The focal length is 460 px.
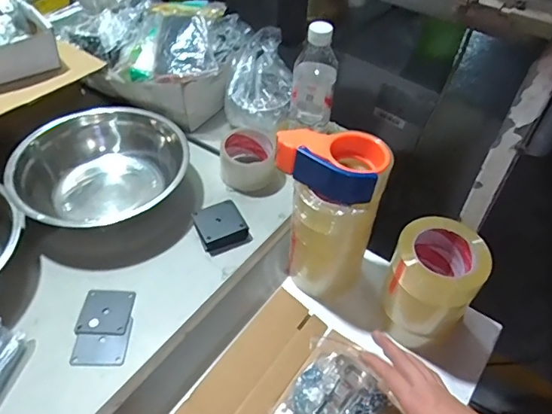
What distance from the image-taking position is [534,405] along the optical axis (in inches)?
49.62

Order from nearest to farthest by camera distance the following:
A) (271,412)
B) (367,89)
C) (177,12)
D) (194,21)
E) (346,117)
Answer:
(271,412)
(194,21)
(177,12)
(367,89)
(346,117)

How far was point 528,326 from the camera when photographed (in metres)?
1.220

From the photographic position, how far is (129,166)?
740 millimetres

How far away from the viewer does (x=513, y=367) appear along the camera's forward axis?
125.8cm

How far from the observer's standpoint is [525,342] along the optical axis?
1219 mm

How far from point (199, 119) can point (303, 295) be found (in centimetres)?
36.7

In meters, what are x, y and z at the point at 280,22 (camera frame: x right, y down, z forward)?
(0.012, -0.492, 1.231)

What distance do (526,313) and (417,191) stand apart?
50.7 centimetres

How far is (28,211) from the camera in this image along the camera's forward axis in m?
0.606

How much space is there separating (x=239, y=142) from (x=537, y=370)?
1032mm

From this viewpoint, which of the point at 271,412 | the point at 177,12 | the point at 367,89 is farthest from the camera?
the point at 367,89

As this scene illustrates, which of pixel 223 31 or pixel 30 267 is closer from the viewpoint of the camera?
pixel 30 267

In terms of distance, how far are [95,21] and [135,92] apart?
173mm

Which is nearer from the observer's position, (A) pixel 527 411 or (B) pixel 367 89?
(B) pixel 367 89

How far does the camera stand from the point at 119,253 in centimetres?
72.2

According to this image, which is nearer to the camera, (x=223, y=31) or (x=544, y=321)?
(x=223, y=31)

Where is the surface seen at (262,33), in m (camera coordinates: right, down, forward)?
(-0.025, -0.322, 0.860)

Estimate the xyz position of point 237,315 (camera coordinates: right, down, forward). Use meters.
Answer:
(-0.059, 0.169, 0.717)

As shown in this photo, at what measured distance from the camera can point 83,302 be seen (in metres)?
0.594

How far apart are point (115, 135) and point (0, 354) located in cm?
35.2

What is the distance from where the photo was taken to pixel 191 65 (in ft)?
2.482

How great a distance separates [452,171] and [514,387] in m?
0.723
